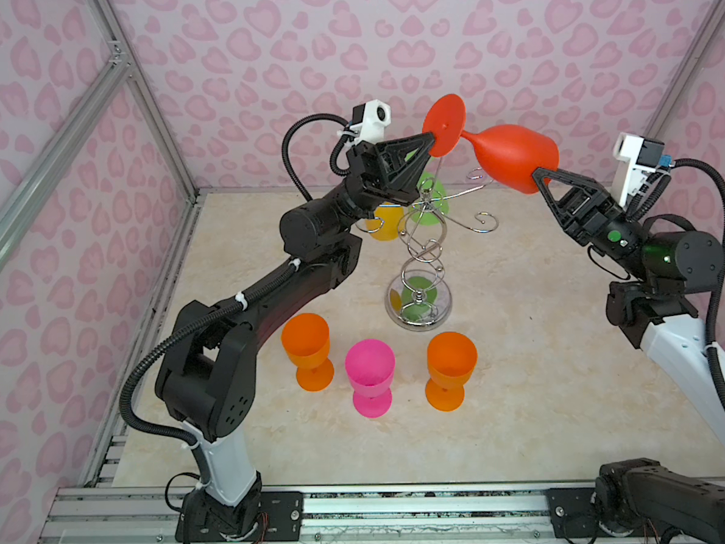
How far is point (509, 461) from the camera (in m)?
0.807
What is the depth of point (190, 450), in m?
0.529
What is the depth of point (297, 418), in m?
0.855
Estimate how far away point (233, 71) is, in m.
1.003
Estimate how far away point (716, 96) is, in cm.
94.3
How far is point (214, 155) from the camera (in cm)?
117.5
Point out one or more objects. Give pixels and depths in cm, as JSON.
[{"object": "pink wine glass", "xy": [371, 379], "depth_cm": 73.0}]
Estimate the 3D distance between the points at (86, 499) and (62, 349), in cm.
26.0
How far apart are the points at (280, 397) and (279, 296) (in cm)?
42.3
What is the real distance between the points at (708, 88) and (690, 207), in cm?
25.6
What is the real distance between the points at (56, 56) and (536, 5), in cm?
88.8
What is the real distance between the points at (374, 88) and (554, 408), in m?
0.766
